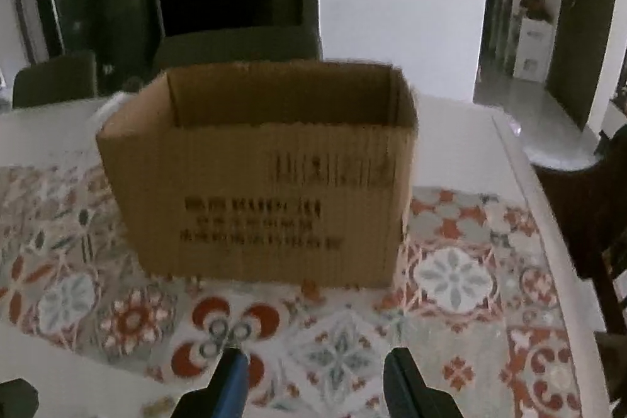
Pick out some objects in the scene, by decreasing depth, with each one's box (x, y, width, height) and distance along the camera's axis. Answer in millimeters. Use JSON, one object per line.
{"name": "dark wooden chair", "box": [12, 51, 86, 58], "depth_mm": 751}
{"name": "brown cardboard box", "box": [97, 62, 320, 225], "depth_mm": 247}

